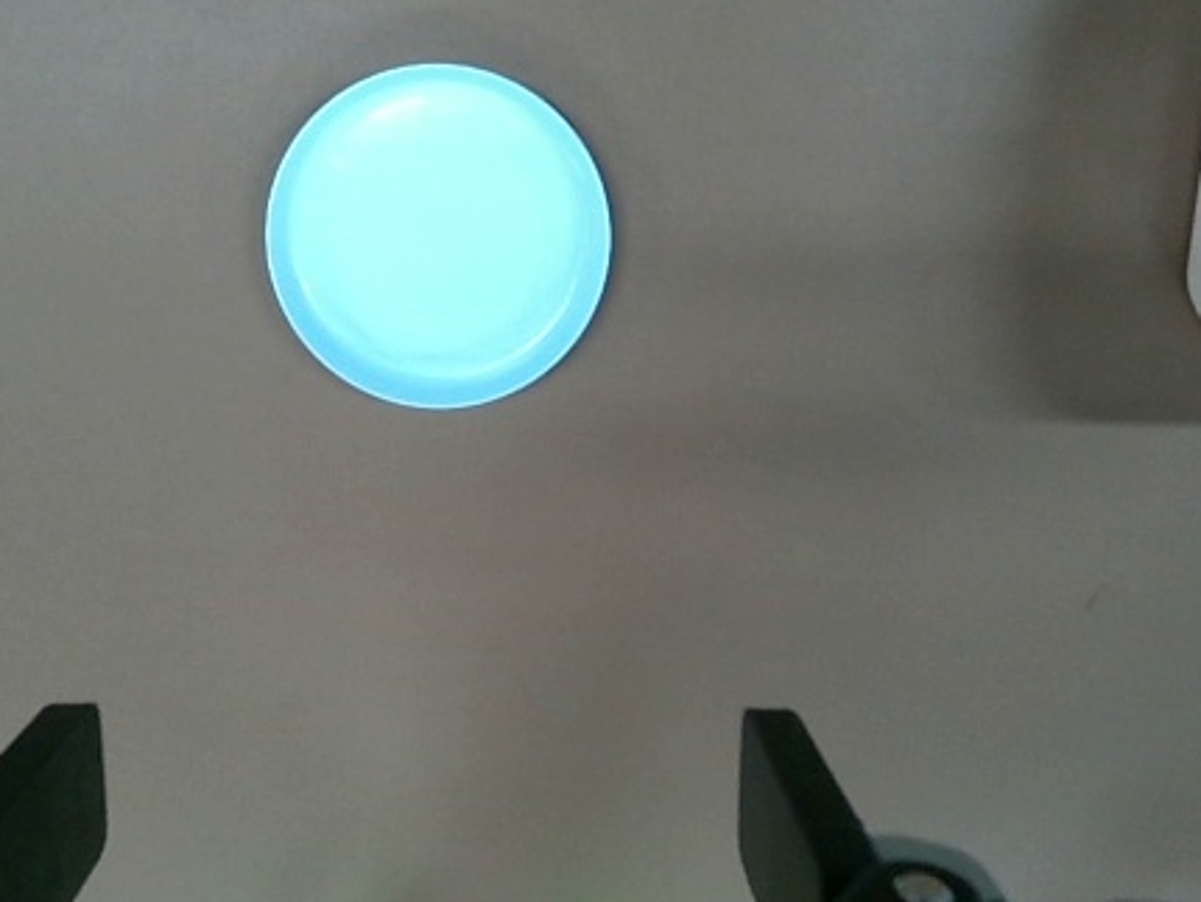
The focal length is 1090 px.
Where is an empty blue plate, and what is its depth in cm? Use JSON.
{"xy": [439, 233], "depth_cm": 59.5}
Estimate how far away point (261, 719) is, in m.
0.667
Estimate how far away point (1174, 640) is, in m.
0.638
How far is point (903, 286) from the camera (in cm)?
59.8
